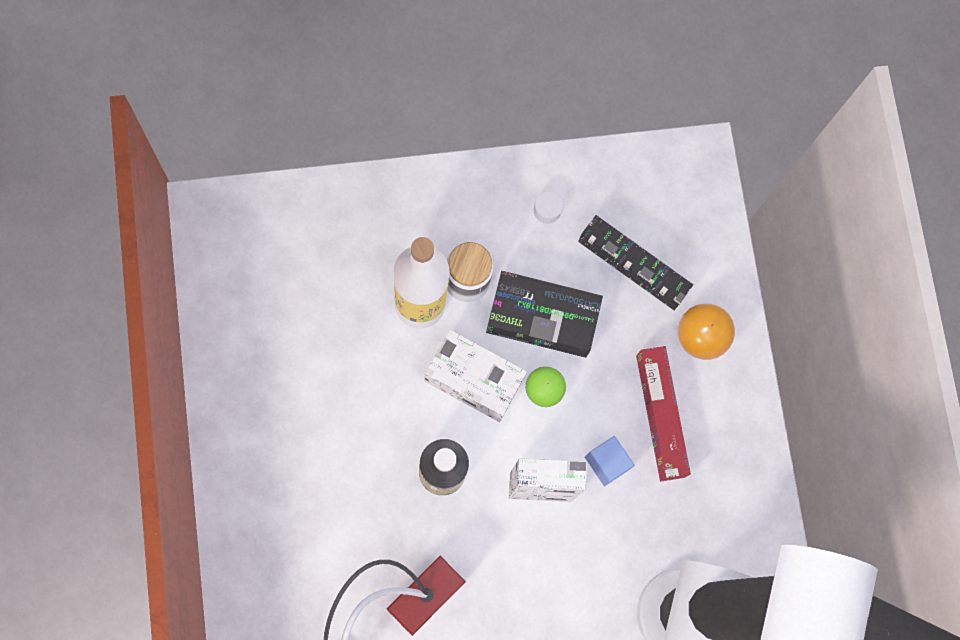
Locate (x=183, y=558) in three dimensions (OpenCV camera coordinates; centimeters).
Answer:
(-39.0, 31.4, 182.3)

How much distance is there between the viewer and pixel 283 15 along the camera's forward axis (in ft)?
9.515

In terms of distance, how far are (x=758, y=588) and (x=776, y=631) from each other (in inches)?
5.12

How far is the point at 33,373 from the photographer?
8.866ft

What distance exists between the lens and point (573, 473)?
1851mm

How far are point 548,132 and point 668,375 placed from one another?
984mm

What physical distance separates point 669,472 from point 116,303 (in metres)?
1.272

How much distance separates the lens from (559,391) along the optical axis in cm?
200.3

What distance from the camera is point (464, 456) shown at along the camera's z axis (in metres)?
1.916

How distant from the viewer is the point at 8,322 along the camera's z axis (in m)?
2.723

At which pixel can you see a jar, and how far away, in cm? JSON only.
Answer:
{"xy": [469, 271], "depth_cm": 198.1}

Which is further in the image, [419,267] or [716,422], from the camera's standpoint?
[716,422]

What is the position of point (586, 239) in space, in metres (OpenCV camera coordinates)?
(0.159, -0.120, 2.070)

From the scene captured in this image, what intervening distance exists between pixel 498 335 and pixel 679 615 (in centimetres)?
51.1

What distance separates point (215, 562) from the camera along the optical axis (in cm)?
197.0

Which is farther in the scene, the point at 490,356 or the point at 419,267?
the point at 490,356

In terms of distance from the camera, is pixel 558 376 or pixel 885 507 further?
pixel 885 507

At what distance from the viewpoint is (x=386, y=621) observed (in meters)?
1.964
